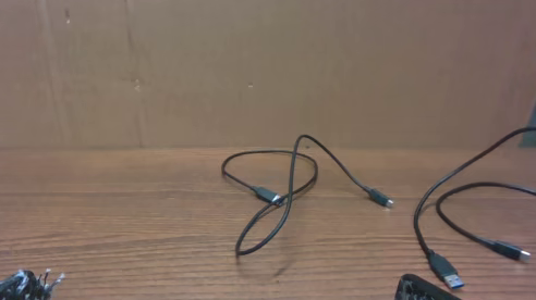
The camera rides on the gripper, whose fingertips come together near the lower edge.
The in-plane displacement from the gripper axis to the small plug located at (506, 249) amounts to 11.6 inches right and 6.5 inches down.
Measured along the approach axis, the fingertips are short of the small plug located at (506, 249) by 8.9 inches.
